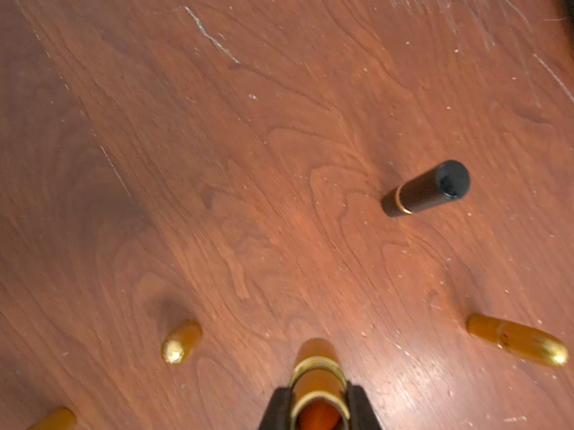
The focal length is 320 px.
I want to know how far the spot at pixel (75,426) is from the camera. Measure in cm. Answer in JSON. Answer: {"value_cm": 21.4}
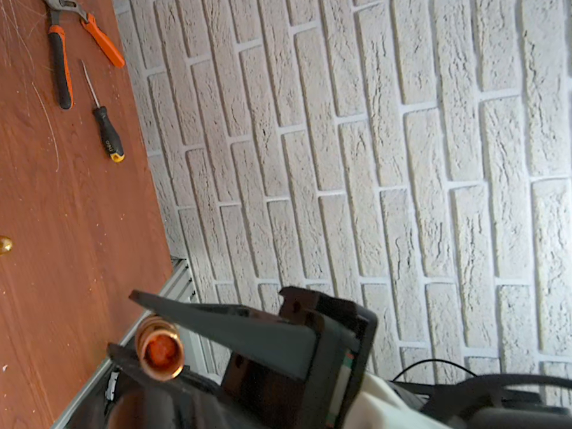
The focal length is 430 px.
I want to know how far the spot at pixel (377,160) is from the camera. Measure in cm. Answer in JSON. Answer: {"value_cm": 75.9}
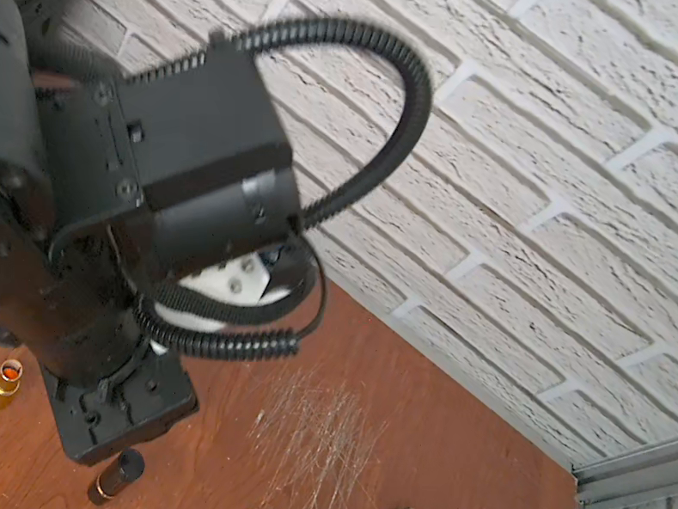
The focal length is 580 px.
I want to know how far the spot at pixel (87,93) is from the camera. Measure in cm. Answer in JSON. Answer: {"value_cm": 16.3}
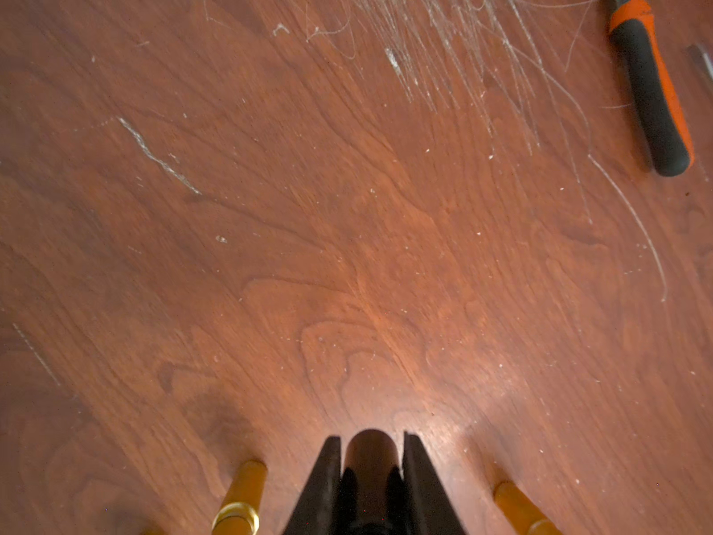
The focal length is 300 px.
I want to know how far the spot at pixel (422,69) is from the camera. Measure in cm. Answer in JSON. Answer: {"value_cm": 18.8}
